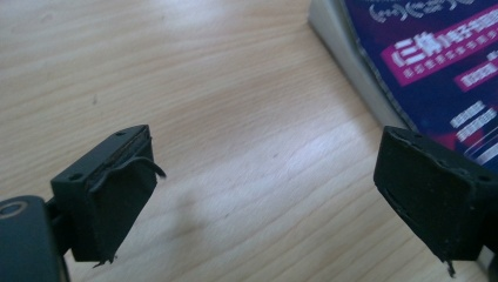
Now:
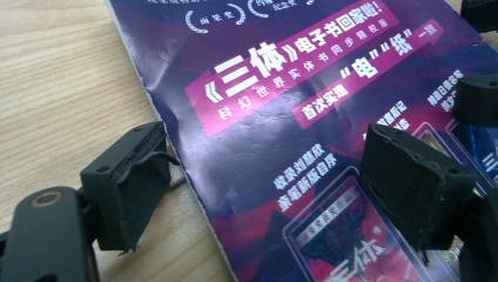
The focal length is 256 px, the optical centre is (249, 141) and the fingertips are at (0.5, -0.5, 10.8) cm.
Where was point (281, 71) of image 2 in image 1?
[440, 53]
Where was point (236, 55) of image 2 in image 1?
[407, 39]
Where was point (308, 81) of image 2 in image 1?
[461, 61]
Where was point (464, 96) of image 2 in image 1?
out of view
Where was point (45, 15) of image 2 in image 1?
[264, 19]
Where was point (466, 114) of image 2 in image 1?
out of view
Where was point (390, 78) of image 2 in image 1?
out of view
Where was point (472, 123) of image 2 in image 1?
out of view
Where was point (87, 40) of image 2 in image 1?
[292, 34]
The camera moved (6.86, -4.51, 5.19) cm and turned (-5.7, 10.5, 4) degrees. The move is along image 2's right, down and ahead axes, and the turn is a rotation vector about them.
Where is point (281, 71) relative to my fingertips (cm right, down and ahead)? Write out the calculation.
Match in image 1: (440, 53)
Lens distortion: small
Without the rotation = (440, 53) rotated by (5.7, -10.5, -4) degrees = (374, 24)
Disparity in x = 374 - 281 = 93 px
Pixels from centre = 374 - 249 = 125 px
Depth = (focal length · move right - pixels from centre · move ahead) / disparity = (256 · 6.86 - 125 · 5.19) / 93 = (1756.16 - 648.75) / 93 = 1107.41 / 93 = 11.9 cm
Right of the camera = (x - centre x) · depth / focal length = (281 - 249) · 11.9 / 256 = 1.5 cm
Down from the camera = (y - centre y) · depth / focal length = (71 - 141) · 11.9 / 256 = -3.3 cm
Offset = (right, down, depth) - fingertips = (1.5, -3.3, 11.9) - (0.5, -0.5, 10.8) = (1.0, -2.8, 1.1) cm
Would closing now pinch that exact spot? no
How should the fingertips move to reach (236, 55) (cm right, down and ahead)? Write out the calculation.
Match in image 1: (407, 39)
Lens distortion: small
Without the rotation = (407, 39) rotated by (5.7, -10.5, -4) degrees = (346, 10)
Disparity in x = 346 - 236 = 110 px
Pixels from centre = 346 - 249 = 97 px
Depth = (focal length · move right - pixels from centre · move ahead) / disparity = (256 · 6.86 - 97 · 5.19) / 110 = (1756.16 - 503.43) / 110 = 1252.73 / 110 = 11.4 cm
Right of the camera = (x - centre x) · depth / focal length = (236 - 249) · 11.4 / 256 = -0.6 cm
Down from the camera = (y - centre y) · depth / focal length = (55 - 141) · 11.4 / 256 = -3.8 cm
Offset = (right, down, depth) - fingertips = (-0.6, -3.8, 11.4) - (0.5, -0.5, 10.8) = (-1.1, -3.3, 0.6) cm
Would closing now pinch that exact spot? no
